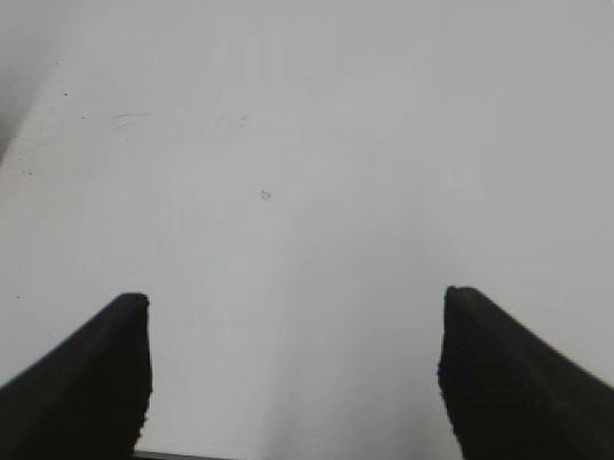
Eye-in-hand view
### Camera-wise, point (x=14, y=328) or point (x=512, y=127), which is closer?
Point (x=14, y=328)

### I'm checking: point (x=396, y=56) further than 30 inches from the camera?
No

### What is the true 3D distance from point (x=441, y=308) to point (x=512, y=127), in inches? Roughly is fine. Write numbers in words.
Seven inches

### How far is point (x=34, y=54) from me, looking through this camera, in inches? Roughly is fine. Write numbers in words.
Twenty inches

### Which is farther out, point (x=441, y=308) or point (x=373, y=170)?
Point (x=373, y=170)

### Is point (x=207, y=64) at less than 30 inches from the camera?
Yes

### How much is the distance from point (x=34, y=54) to point (x=396, y=56), in inches? Roughly is fine. Write numbers in words.
Thirteen inches

